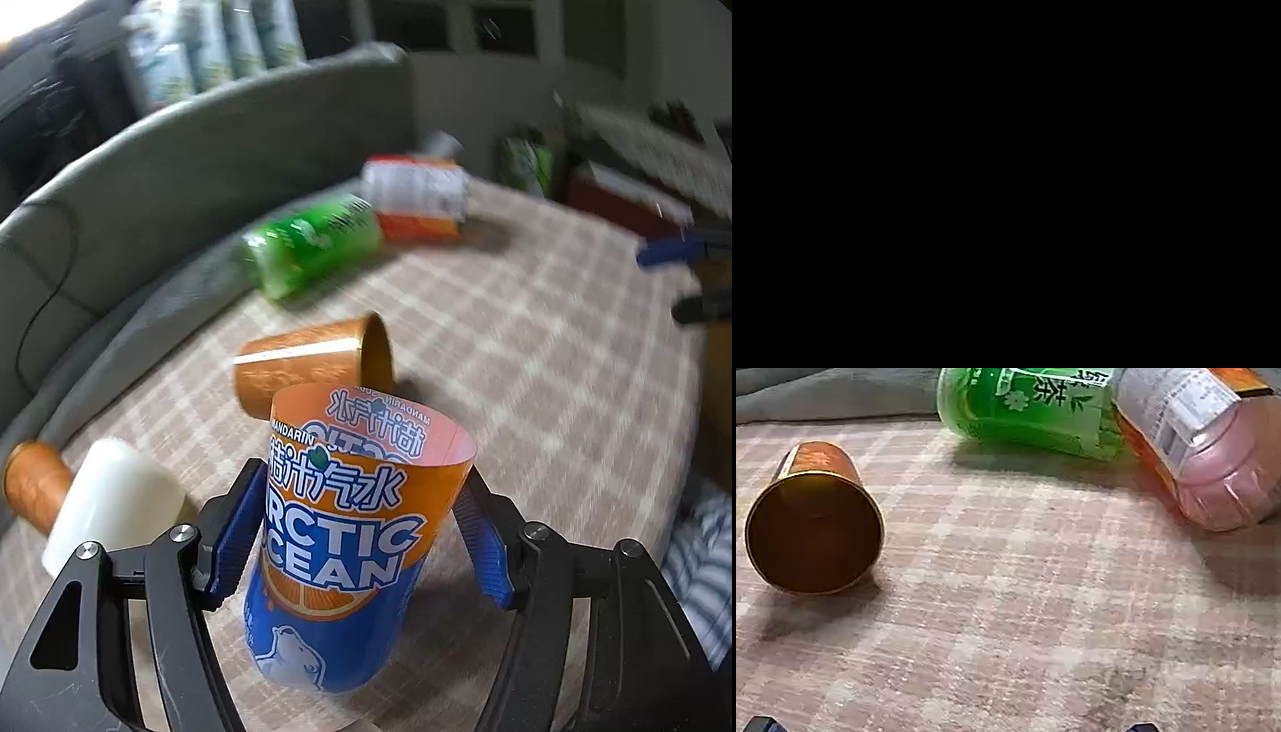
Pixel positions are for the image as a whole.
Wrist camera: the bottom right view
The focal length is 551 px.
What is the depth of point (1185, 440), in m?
0.226
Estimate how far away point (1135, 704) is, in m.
0.203
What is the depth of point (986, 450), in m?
0.370
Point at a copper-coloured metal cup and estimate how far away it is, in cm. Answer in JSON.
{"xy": [816, 519], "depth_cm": 32.0}
